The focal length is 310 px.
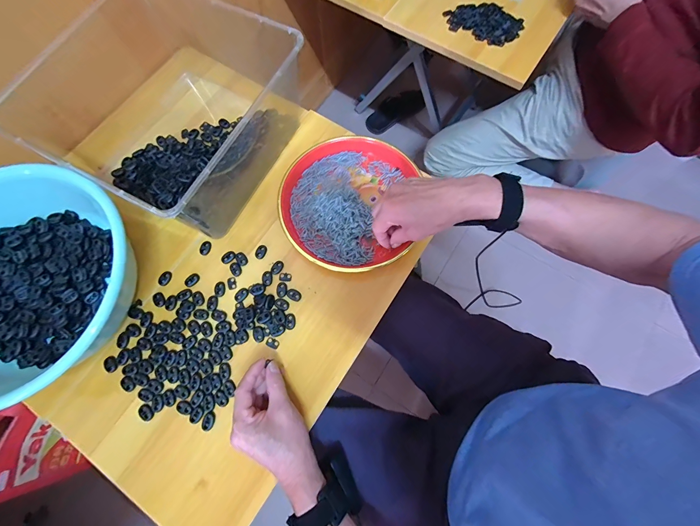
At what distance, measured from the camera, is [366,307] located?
1.453 feet

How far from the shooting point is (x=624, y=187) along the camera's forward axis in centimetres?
105.4

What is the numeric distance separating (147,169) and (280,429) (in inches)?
16.71

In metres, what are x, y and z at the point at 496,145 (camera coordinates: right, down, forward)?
(0.359, -0.287, 0.758)

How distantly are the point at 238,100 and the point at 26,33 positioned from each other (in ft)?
0.858

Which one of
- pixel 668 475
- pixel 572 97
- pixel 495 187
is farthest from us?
pixel 572 97

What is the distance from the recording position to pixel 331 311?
0.439m

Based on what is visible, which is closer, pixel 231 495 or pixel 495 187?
pixel 495 187

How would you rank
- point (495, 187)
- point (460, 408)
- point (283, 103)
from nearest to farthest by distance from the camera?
1. point (495, 187)
2. point (460, 408)
3. point (283, 103)

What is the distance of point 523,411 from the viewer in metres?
0.352

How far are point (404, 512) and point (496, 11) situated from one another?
82.7 centimetres

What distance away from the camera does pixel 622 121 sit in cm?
60.3

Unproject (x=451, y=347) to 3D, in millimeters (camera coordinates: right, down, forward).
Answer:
(148, 123, 452)

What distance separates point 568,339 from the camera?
3.161 feet

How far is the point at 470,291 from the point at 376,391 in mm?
408

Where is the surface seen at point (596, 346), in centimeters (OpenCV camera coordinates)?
(74.1, 25.1, 93.0)

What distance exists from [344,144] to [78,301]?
0.445 metres

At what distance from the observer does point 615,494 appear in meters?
0.196

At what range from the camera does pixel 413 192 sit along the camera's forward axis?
0.374 m

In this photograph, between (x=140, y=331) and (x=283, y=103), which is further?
(x=283, y=103)

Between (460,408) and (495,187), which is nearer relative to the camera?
(495,187)

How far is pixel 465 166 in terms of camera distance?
32.61 inches

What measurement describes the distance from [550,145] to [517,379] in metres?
0.549
